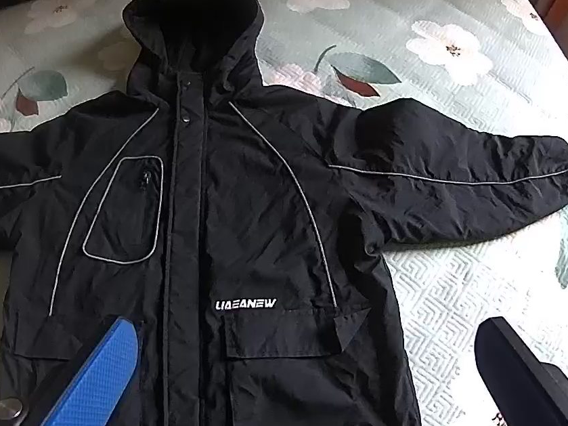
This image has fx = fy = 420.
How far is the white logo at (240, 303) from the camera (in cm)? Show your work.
Physical span ≈ 7.3 cm
Opposite edges: (215, 305), (275, 302)
Apparent span = √((275 - 215)² + (305 - 302)²) = 60 px
Distance from the camera = focal length × physical span / apparent span = 420 × 7.3 / 60 = 51.1 cm
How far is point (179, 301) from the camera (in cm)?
47.9
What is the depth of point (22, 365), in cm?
39.9
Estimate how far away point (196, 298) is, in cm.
48.8
